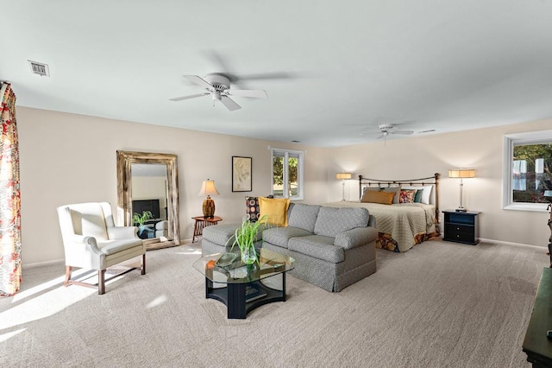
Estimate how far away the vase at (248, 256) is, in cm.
287.3
